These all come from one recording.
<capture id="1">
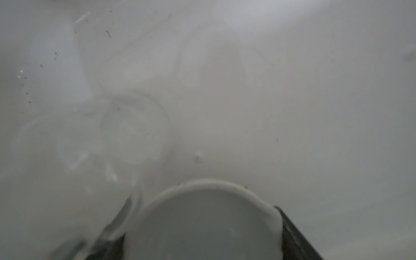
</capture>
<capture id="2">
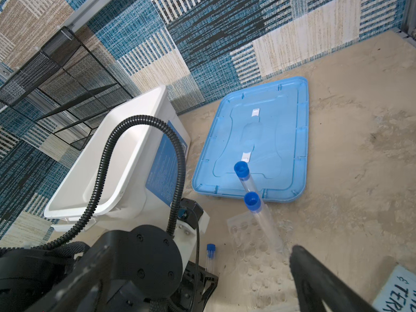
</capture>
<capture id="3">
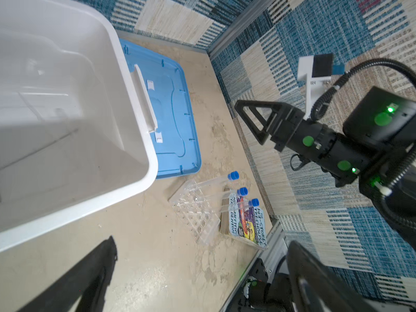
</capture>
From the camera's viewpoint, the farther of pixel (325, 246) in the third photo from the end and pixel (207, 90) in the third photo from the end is pixel (325, 246) in the third photo from the end.
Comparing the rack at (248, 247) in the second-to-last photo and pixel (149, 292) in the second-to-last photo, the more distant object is the rack at (248, 247) in the second-to-last photo.
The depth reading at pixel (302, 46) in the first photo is 8.6 centimeters.
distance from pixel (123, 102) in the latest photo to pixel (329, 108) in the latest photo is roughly 58.8 centimeters
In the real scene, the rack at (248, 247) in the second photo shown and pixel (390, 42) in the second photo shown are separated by 53.7 centimeters, point to point.
